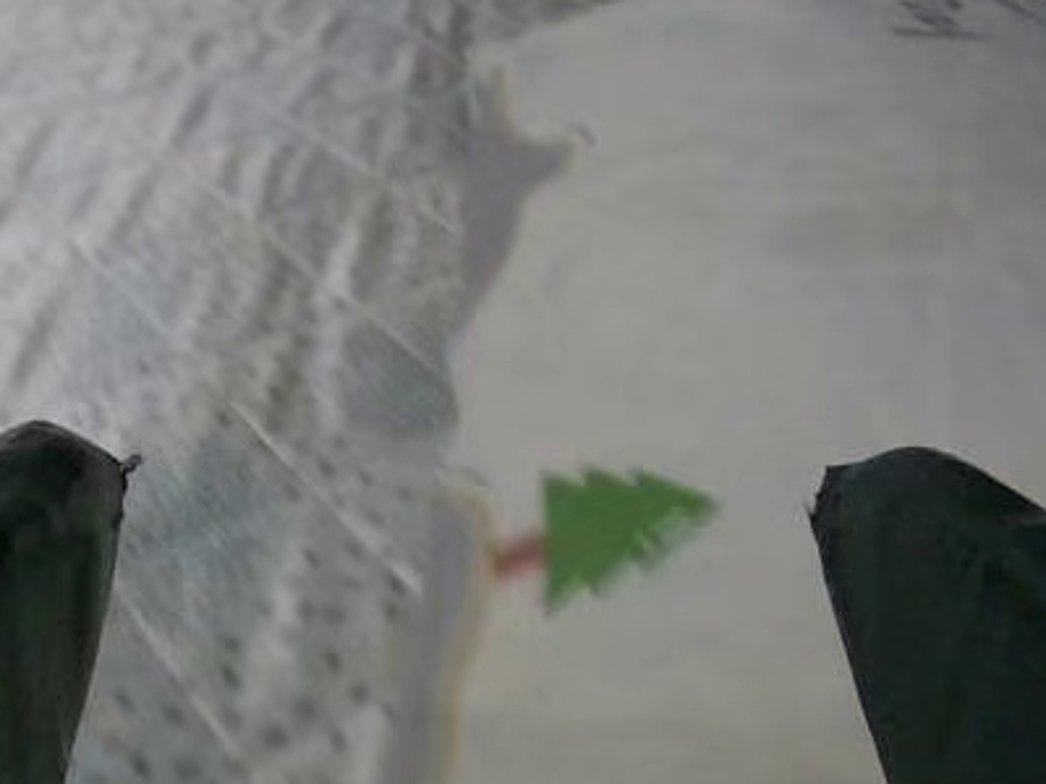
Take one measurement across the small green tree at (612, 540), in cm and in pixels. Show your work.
True span: about 3.6 cm
Endpoints: (545, 540), (683, 540)
Span in pixels = 683 - 545 = 138 px
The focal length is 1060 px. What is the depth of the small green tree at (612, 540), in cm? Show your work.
Distance = focal length * true span / span in pixels = 1060 * 3.6 / 138 = 27.7 cm
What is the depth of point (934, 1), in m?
0.432
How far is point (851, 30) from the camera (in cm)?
40.9
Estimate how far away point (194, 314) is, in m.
0.540
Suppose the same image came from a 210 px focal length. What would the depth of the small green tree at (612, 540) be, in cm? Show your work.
Distance = focal length * true span / span in pixels = 210 * 3.6 / 138 = 5.5 cm
